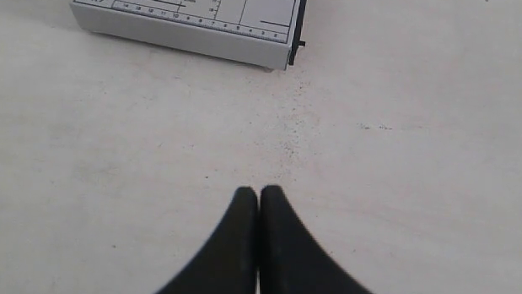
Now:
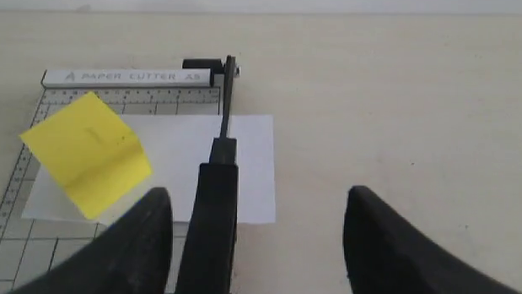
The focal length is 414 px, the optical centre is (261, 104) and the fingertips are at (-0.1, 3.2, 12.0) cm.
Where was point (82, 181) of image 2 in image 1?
out of view
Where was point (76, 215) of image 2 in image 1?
out of view
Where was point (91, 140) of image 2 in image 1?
out of view
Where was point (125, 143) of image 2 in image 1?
out of view
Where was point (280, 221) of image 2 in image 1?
[353, 5]
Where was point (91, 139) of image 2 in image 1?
out of view
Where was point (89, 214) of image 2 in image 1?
out of view
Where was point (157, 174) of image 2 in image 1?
out of view
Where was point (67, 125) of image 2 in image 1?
out of view
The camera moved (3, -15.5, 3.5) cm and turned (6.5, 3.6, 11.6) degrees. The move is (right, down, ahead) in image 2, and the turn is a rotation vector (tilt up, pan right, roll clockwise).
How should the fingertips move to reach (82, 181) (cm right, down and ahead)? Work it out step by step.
Match in image 1: out of view, so can't triangulate
Estimated depth ≈ 29.5 cm
Right of the camera ≈ -12.6 cm
Down from the camera ≈ 5.4 cm
From the fingertips = (right, down, depth) - fingertips = (-12.6, 5.4, 29.5) - (-0.1, 3.2, 12.0) = (-12.5, 2.2, 17.5) cm
Would the fingertips close on that exact spot? no
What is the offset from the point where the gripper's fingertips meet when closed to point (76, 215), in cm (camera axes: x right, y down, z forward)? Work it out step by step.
Match in image 1: out of view, so can't triangulate
Estimated depth ≈ 33.6 cm
Right of the camera ≈ -14.8 cm
Down from the camera ≈ 8.9 cm
From the fingertips = (right, down, depth) - fingertips = (-14.8, 8.9, 33.6) - (-0.1, 3.2, 12.0) = (-14.7, 5.7, 21.6) cm
Would the fingertips close on that exact spot? no
